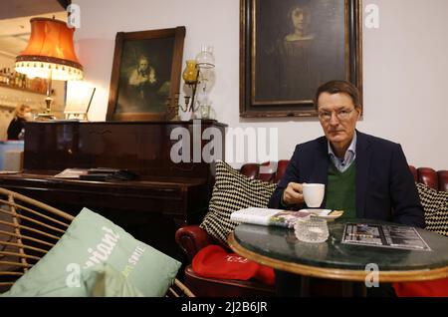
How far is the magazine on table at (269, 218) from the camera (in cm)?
132.4
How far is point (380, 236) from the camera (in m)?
1.156
